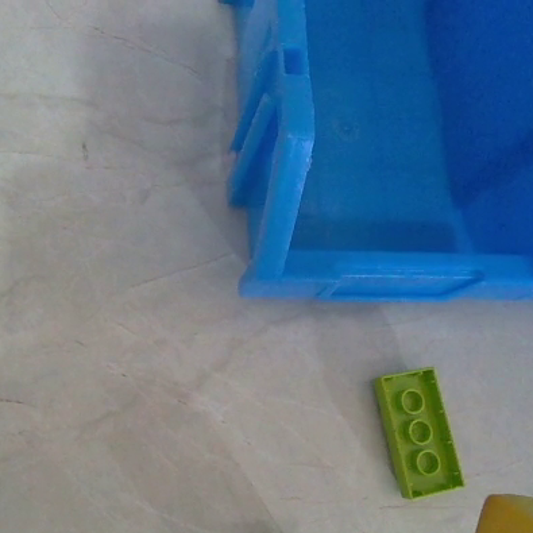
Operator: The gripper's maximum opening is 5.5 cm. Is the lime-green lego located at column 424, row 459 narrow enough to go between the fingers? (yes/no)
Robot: Yes
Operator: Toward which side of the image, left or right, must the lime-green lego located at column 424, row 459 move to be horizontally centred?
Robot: Left
